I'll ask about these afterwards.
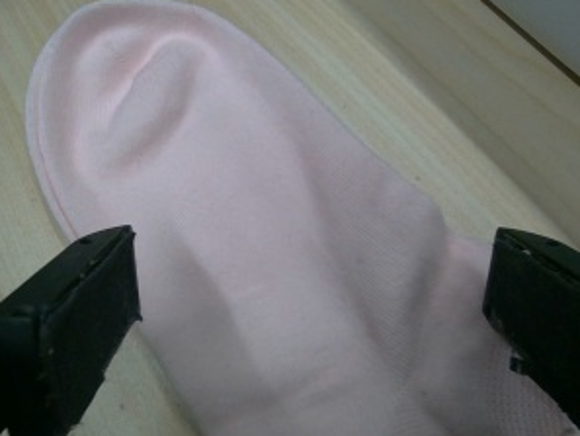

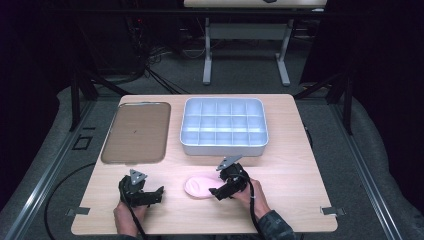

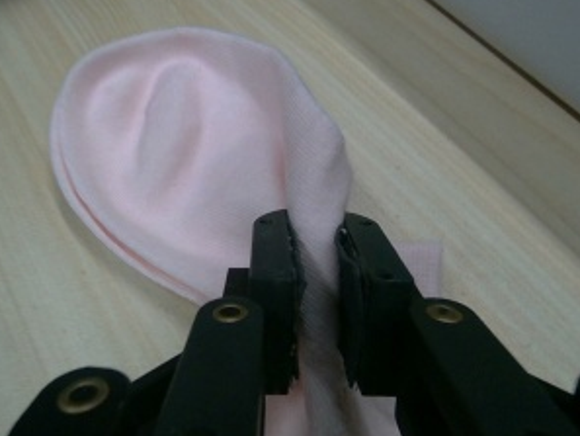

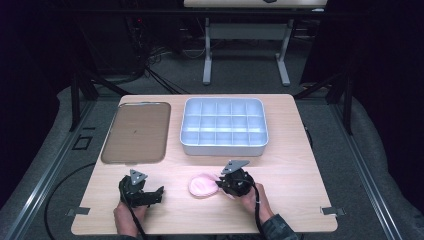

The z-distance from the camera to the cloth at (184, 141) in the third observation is 119 mm.
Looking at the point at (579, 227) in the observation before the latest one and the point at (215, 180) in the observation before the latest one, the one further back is the point at (579, 227) in the observation before the latest one.
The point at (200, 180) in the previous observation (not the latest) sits 113 mm from the camera.
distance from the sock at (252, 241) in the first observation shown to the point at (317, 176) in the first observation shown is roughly 28 mm
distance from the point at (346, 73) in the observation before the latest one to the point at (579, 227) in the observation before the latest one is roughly 93 mm
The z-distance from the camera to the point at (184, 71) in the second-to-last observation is 133 mm.
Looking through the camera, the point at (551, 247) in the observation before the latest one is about 129 mm away.
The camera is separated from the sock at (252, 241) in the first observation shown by 124 mm.
